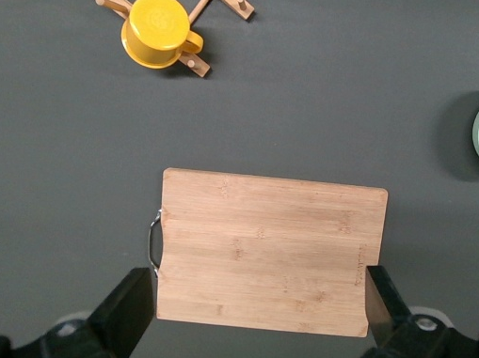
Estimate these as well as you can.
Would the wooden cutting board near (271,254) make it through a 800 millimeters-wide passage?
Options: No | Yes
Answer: Yes
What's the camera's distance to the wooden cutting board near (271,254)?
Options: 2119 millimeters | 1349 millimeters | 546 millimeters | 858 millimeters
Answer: 546 millimeters
